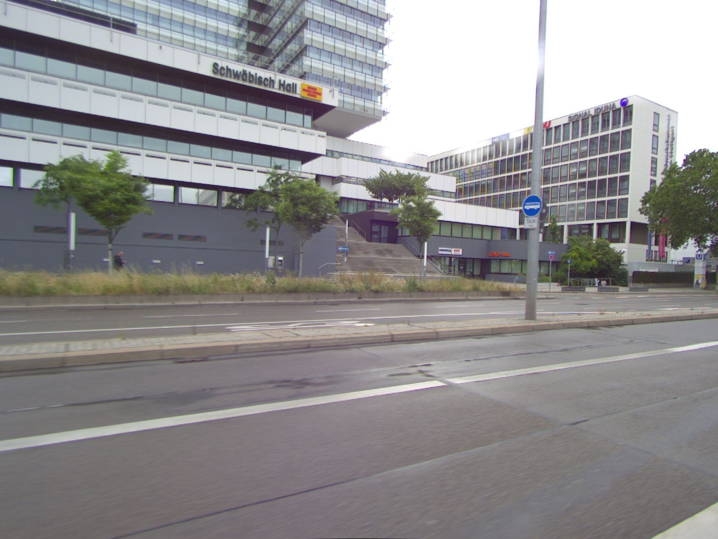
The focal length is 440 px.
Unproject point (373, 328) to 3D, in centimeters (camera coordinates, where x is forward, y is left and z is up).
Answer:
(925, -30, -119)

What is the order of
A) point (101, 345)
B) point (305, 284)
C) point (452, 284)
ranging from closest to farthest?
point (101, 345)
point (305, 284)
point (452, 284)

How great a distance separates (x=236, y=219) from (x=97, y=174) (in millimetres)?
21860

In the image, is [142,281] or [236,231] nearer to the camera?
[142,281]

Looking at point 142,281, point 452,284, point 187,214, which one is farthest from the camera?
point 187,214

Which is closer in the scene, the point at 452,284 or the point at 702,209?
the point at 452,284

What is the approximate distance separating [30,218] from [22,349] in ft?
109

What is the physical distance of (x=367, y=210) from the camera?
57.3 meters

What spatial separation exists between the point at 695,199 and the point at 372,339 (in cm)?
5185

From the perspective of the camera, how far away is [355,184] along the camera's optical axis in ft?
234

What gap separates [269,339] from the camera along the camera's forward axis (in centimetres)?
796

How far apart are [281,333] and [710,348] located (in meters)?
8.69

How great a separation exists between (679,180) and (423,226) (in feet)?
119

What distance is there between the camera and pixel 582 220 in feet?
236

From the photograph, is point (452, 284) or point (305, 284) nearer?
point (305, 284)

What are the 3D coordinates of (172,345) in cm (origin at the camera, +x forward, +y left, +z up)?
(712, 299, -117)

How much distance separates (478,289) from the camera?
88.4 ft

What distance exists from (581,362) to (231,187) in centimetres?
3859

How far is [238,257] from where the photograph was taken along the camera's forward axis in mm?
40758

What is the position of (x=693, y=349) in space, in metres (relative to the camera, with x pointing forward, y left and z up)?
(8.61, -6.58, -1.51)

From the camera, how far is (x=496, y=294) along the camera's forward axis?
26830mm

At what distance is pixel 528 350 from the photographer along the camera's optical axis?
27.0 feet

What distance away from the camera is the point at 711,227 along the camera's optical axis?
4819 centimetres
